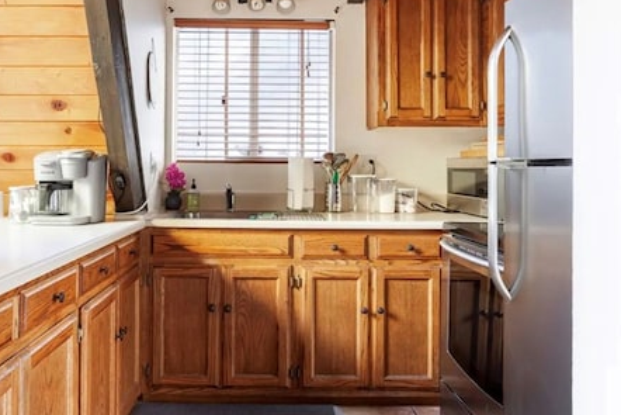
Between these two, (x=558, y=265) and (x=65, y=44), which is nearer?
(x=558, y=265)

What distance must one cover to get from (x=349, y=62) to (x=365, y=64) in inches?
4.1

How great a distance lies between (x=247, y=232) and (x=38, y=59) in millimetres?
1213

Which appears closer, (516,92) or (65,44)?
(516,92)

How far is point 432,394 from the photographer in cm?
247

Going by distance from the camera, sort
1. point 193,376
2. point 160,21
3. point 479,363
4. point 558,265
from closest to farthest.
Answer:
point 558,265 → point 479,363 → point 193,376 → point 160,21

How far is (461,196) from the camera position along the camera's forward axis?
116 inches

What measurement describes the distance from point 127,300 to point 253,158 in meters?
1.31

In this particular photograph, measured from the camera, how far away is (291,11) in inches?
117

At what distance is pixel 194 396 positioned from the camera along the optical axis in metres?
2.34

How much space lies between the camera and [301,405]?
2.39 meters

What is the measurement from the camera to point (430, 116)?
2.81m

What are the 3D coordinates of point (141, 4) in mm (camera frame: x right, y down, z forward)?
(-843, -1009, 2265)

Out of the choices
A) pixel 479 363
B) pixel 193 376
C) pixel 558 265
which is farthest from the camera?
pixel 193 376

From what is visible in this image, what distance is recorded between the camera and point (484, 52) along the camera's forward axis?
2.80 meters

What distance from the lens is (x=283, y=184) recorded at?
3.04m

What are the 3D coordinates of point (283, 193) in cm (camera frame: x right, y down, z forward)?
(-18, -9, 303)

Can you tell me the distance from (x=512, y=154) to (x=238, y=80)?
2.01 meters

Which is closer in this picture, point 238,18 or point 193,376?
point 193,376

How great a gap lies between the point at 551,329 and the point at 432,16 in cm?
202

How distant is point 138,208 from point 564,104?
1885mm

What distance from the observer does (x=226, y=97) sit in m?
3.02

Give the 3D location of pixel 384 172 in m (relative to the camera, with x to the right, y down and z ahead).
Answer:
(0.45, -0.23, 3.09)
